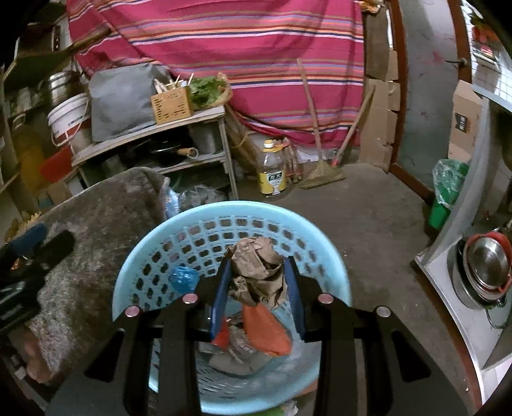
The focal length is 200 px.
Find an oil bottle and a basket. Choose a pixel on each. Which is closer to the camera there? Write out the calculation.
Oil bottle: at (271, 169), depth ≈ 104.7 cm
Basket: at (171, 104), depth ≈ 64.2 cm
Depths: 64.2 < 104.7
Closer: basket
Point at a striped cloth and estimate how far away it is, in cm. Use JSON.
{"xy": [253, 41], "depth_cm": 78.9}
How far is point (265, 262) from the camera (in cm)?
11.4
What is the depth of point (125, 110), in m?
0.64
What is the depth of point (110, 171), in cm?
78.4
